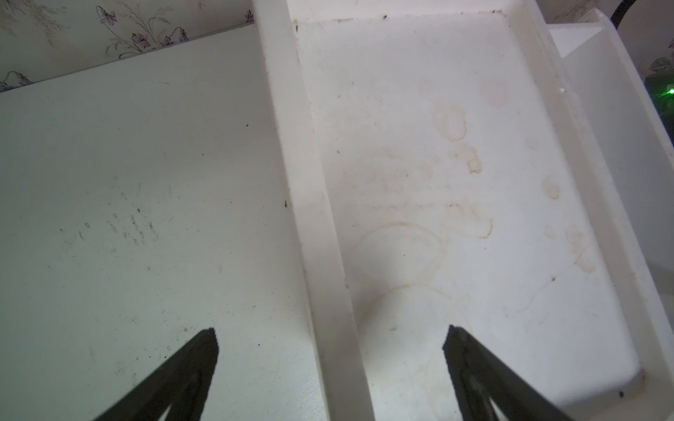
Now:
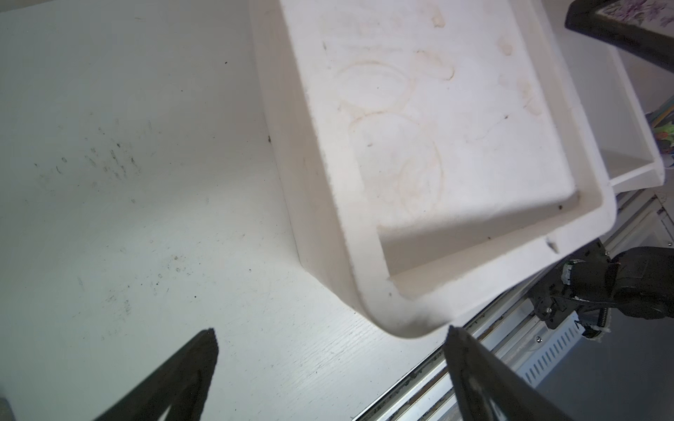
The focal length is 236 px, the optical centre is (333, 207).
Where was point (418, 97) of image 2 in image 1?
[450, 263]
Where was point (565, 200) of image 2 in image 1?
[626, 384]
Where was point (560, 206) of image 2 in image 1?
[621, 393]
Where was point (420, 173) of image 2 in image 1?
hidden
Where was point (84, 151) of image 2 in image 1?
[106, 216]
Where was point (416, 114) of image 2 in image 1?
[447, 285]
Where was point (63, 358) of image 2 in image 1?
out of view
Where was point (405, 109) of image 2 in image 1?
[435, 280]
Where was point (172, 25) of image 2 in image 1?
[198, 88]
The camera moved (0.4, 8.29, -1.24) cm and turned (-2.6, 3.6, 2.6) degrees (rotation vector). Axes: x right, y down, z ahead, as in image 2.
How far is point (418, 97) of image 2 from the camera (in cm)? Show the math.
Same point in image 1: (450, 263)
Lens distortion: small, but non-square pixels can throw off triangulation
Depth ~ 14.5 cm
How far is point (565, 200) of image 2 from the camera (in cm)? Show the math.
Same point in image 1: (626, 384)
Lens distortion: small, but non-square pixels can throw off triangulation
Depth ~ 15.7 cm
